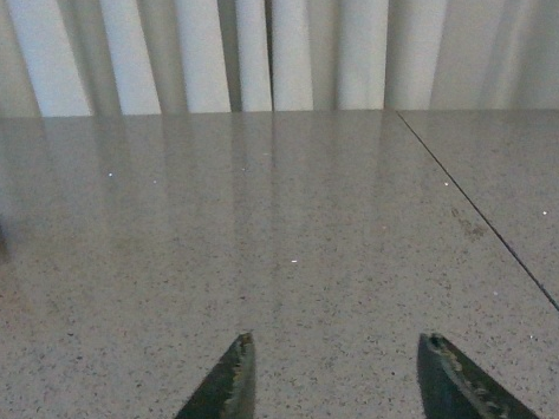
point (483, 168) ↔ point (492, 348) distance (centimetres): 29.4
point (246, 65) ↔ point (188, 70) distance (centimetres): 8.7
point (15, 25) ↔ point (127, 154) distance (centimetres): 30.1
